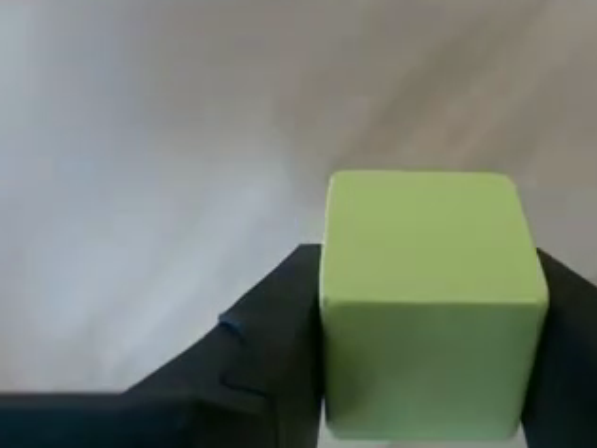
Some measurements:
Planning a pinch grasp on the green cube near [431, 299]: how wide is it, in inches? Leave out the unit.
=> 1.2
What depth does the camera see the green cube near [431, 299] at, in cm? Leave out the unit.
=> 7.9
